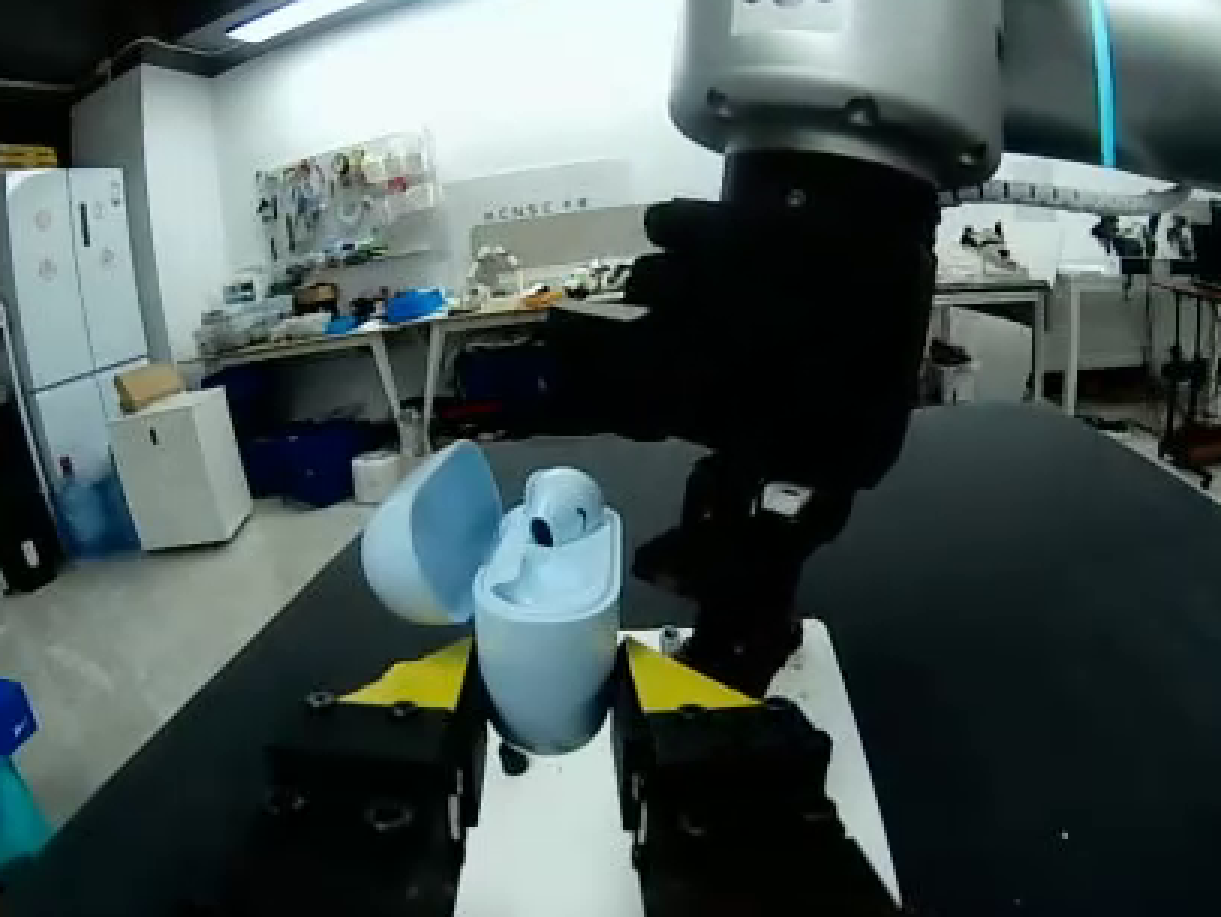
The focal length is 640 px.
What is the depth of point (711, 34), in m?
0.13
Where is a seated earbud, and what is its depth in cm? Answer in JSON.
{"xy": [566, 515], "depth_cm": 11.1}
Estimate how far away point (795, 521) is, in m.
0.15
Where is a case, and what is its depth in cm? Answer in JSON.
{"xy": [545, 623], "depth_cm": 9.2}
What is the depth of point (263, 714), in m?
0.28
